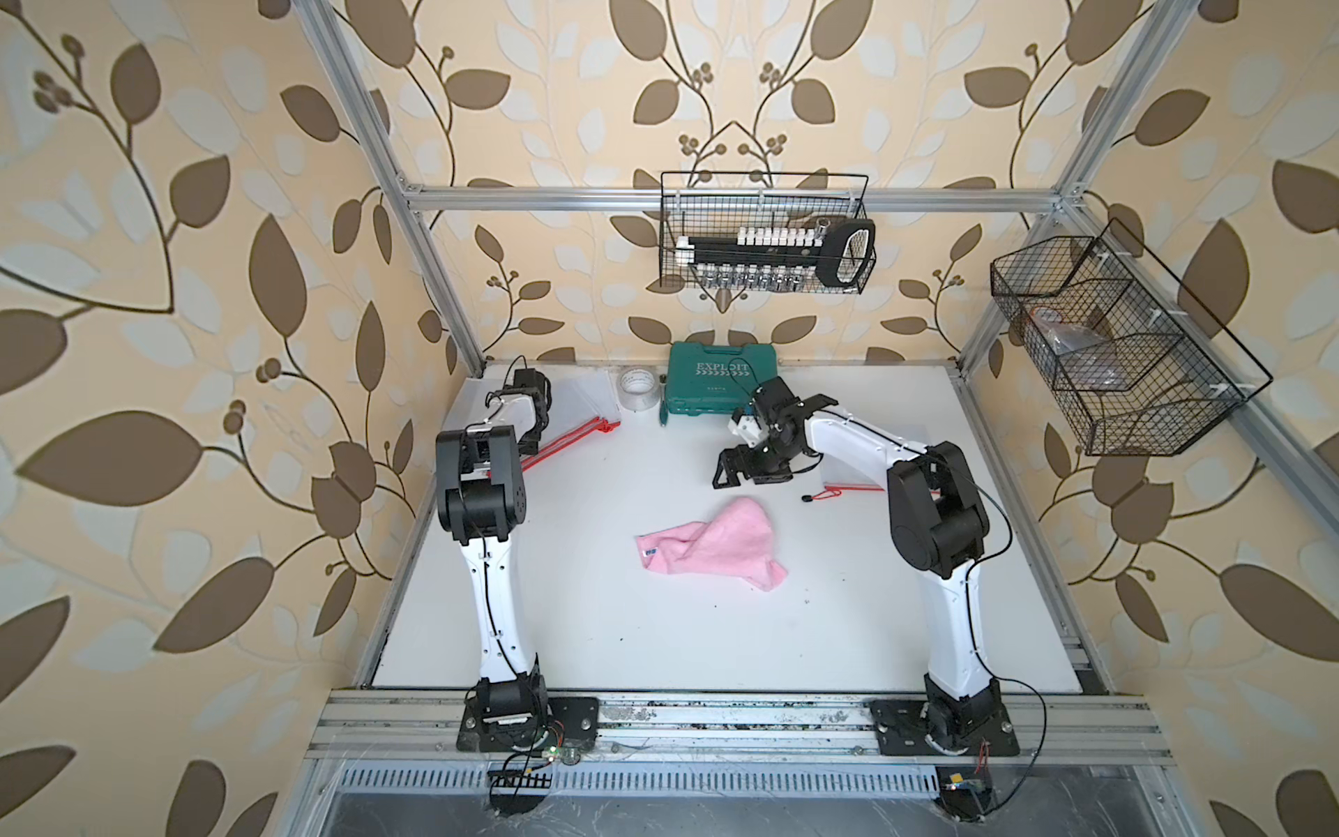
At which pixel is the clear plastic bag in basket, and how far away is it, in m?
(1088, 359), 0.713 m
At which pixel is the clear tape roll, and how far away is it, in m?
(638, 388), 1.178 m
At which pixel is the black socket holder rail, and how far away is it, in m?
(771, 257), 0.857 m
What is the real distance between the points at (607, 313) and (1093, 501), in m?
0.99
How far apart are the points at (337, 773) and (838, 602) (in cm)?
78.9
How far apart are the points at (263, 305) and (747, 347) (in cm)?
87.5
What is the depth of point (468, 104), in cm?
83.1
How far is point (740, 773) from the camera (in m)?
0.72
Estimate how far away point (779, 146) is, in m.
0.88
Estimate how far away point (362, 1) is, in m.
0.73
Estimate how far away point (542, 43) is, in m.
0.77
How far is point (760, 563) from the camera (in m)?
0.85
